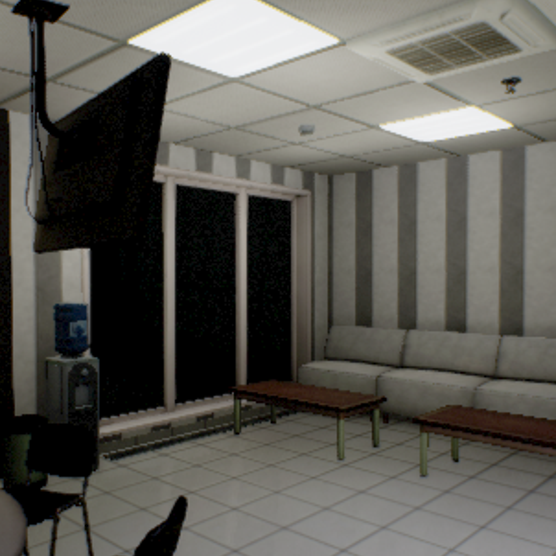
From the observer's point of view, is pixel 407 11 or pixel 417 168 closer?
pixel 407 11

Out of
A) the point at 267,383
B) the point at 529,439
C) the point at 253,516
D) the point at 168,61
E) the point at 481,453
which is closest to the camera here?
the point at 168,61

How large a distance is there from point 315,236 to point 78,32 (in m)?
5.43

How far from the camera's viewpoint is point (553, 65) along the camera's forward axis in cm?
441

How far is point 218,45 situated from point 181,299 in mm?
3635

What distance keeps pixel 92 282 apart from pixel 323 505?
3.19m

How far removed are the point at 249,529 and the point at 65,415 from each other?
2014 mm

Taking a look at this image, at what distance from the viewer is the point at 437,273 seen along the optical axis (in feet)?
25.4

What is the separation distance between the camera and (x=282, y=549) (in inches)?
151

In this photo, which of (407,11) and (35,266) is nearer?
(407,11)

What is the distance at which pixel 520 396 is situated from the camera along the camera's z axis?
6.27 m

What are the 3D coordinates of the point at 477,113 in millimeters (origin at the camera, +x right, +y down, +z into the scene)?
(1802, -1497, 5607)

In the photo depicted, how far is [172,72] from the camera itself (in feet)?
14.1

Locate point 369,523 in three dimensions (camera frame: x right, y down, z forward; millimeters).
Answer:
(648, 1792, 4292)

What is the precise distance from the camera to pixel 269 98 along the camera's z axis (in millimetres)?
4994

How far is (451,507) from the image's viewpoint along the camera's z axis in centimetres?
465

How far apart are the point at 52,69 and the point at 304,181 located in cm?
470

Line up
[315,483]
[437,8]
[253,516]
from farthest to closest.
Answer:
[315,483], [253,516], [437,8]

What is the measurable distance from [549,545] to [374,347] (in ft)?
13.6

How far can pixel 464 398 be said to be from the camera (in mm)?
6639

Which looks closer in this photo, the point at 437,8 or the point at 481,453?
the point at 437,8

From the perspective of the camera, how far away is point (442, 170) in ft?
25.3

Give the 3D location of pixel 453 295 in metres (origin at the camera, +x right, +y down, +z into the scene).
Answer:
(2.18, 0.23, 7.61)
